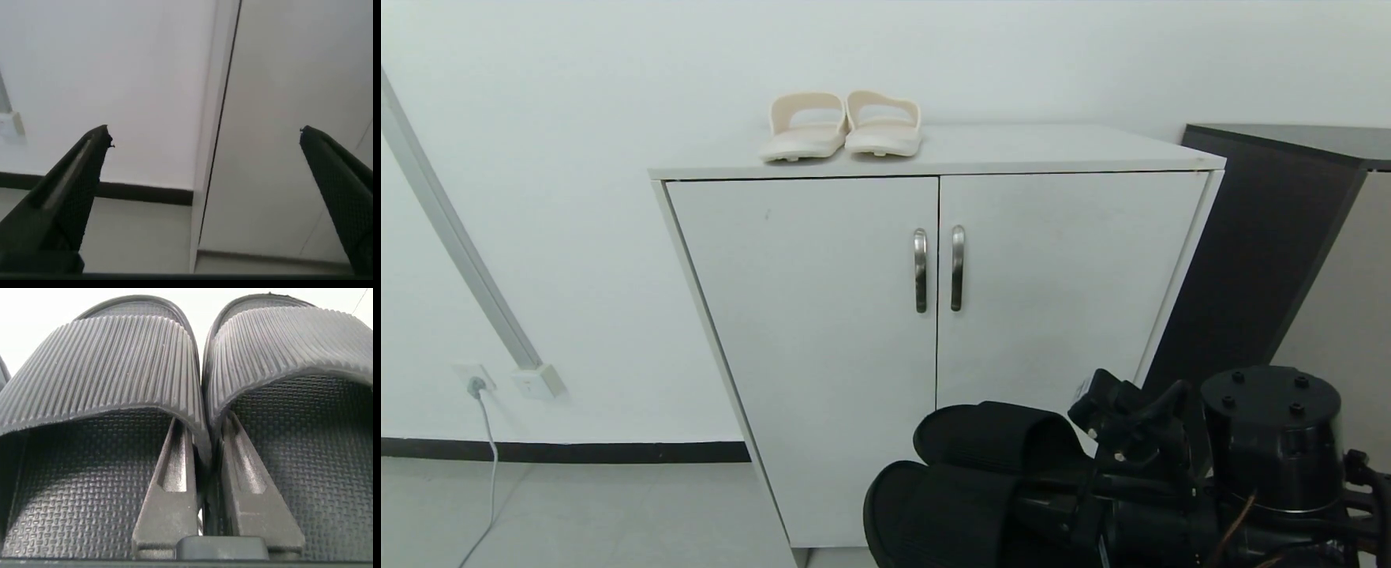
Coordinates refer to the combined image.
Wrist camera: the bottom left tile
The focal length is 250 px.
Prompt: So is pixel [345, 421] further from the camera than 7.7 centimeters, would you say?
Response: Yes.

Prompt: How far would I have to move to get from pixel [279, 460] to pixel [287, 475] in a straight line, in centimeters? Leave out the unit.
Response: 0.7

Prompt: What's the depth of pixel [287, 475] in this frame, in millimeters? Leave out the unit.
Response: 104

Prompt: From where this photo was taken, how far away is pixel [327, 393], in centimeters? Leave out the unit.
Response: 12.2

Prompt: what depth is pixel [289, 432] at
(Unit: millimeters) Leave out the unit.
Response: 118

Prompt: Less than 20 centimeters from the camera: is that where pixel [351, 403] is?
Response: Yes.

